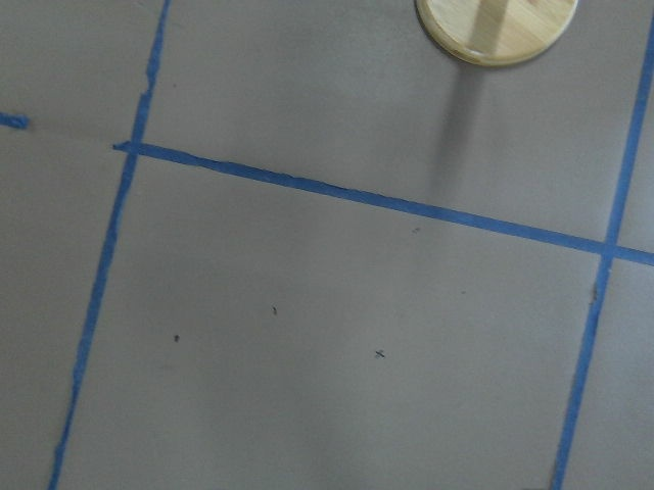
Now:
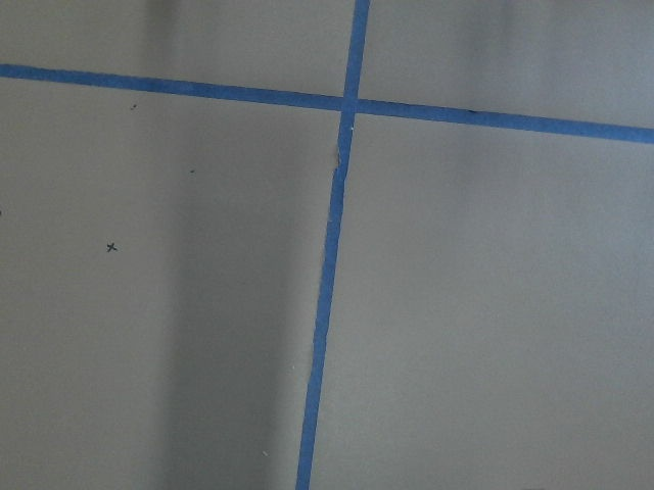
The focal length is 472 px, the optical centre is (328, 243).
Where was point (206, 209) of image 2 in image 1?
[472, 328]
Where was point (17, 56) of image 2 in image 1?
[312, 172]
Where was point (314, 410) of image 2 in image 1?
out of view
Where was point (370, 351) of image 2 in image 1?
[607, 468]
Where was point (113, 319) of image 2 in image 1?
[374, 420]
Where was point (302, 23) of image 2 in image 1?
[574, 175]
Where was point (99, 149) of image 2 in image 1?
[379, 264]
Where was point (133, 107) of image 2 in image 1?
[416, 230]
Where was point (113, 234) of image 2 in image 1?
[383, 342]
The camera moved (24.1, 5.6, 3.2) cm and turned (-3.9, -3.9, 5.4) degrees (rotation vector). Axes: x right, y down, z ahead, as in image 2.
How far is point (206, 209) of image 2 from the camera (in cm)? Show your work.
Same point in image 1: (472, 328)
Lens distortion: small
With the camera's turn undone = (472, 328) rotated by (3.9, 3.9, -5.4) degrees = (512, 281)
Disparity in x = 512 - 206 = 306 px
Pixels from centre = 512 - 328 = 184 px
Depth = (focal length × move right - pixels from centre × move ahead) / disparity = (472 × 24.1 - 184 × 3.2) / 306 = (11375.2 - 588.8) / 306 = 10786.4 / 306 = 35.2 cm
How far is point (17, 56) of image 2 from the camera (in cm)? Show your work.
Same point in image 1: (312, 172)
Lens distortion: small
With the camera's turn undone = (312, 172) rotated by (3.9, 3.9, -5.4) degrees = (336, 139)
Disparity in x = 336 - 17 = 319 px
Pixels from centre = 336 - 328 = 8 px
Depth = (focal length × move right - pixels from centre × move ahead) / disparity = (472 × 24.1 - 8 × 3.2) / 319 = (11375.2 - 25.6) / 319 = 11349.6 / 319 = 35.6 cm
